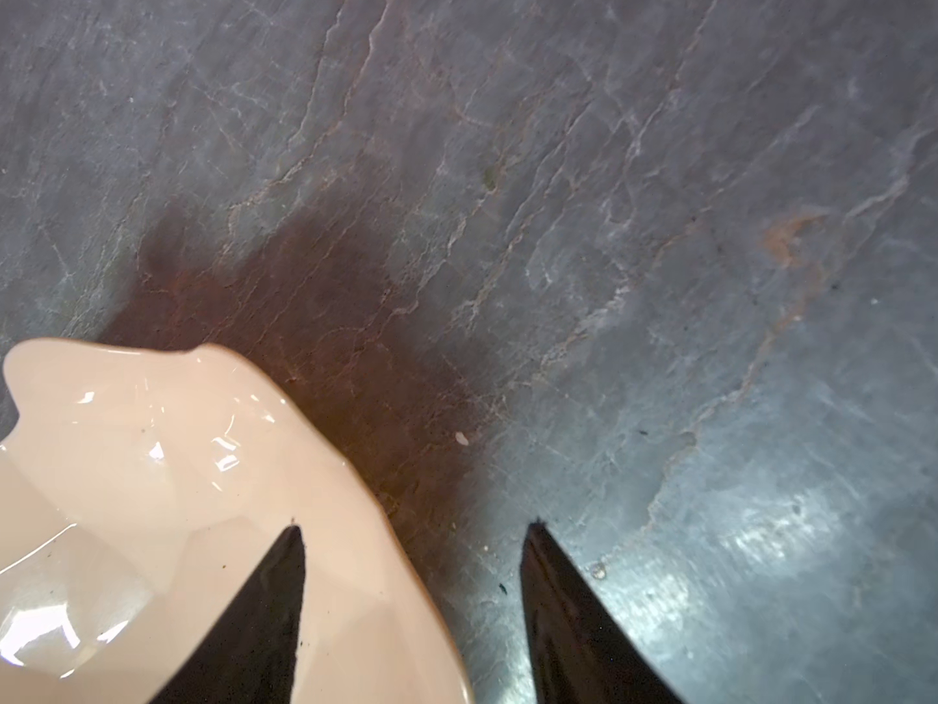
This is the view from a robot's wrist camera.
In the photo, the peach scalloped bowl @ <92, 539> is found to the left of the gripper.
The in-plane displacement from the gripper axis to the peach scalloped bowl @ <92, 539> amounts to 15 centimeters left and 10 centimeters down.
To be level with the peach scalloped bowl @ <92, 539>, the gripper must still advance 8 centimeters.
